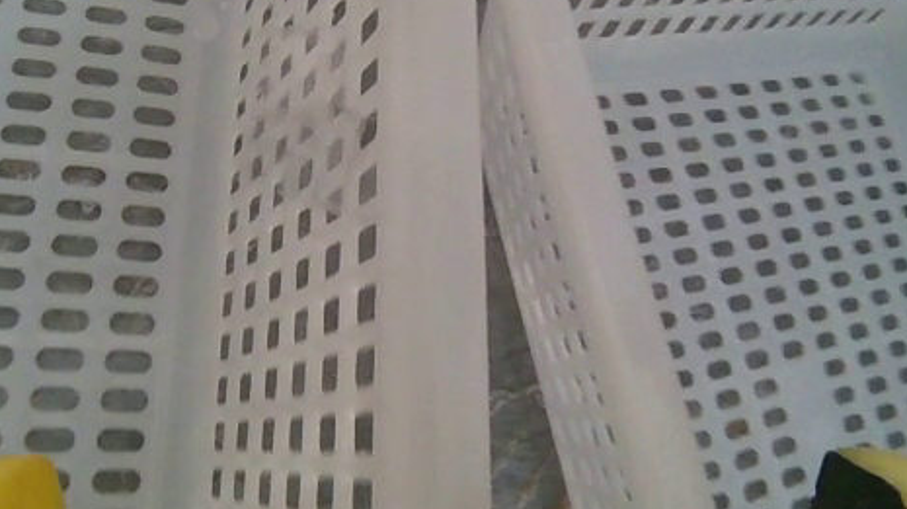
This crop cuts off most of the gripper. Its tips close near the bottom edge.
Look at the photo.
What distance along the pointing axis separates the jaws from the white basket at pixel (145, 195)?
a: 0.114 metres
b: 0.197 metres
a

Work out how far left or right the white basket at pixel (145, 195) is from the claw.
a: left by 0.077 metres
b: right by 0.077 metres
a

